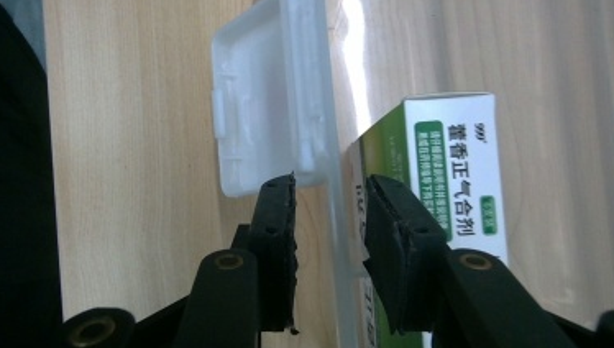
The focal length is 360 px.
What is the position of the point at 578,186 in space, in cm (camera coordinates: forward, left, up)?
(20.8, -15.7, -0.7)

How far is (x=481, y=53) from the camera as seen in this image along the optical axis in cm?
21.1

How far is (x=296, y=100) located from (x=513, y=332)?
0.078 metres

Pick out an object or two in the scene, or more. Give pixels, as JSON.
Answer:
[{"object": "clear wall", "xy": [330, 135]}]

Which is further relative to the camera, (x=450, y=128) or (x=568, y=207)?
(x=568, y=207)

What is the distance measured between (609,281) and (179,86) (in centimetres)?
26.9

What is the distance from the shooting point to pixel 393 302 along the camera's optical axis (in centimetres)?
8.0

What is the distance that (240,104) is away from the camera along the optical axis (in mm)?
146

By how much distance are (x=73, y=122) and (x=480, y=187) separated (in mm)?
204

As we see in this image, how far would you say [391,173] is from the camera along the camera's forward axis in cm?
11.0

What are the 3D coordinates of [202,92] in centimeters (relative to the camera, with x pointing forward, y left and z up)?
(20.1, 5.9, 4.6)

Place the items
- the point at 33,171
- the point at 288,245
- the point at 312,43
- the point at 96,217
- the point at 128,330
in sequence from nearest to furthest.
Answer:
the point at 128,330 < the point at 288,245 < the point at 312,43 < the point at 96,217 < the point at 33,171

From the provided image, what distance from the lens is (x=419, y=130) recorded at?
110 millimetres

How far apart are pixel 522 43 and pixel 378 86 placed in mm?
91

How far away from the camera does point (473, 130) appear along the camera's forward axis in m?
0.110

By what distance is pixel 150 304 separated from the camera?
0.623 ft

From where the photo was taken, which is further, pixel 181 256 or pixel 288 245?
pixel 181 256

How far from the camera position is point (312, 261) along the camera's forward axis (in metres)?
0.196
